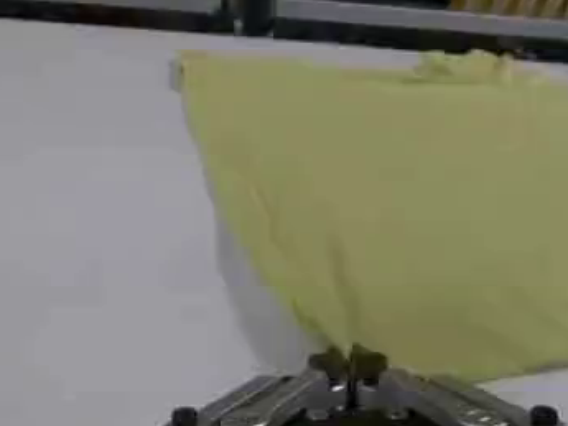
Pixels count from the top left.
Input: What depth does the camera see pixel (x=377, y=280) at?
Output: 29.2 cm, roughly.
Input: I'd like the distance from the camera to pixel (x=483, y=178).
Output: Roughly 41.3 cm from the viewpoint.
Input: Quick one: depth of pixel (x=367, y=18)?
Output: It's roughly 116.0 cm from the lens.
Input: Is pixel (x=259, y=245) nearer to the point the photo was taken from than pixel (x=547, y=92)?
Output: Yep
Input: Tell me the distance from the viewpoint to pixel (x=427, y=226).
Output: 34.4 cm.
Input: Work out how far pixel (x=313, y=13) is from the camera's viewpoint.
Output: About 112.4 cm.
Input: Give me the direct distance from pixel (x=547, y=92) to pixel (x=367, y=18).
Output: About 61.6 cm.
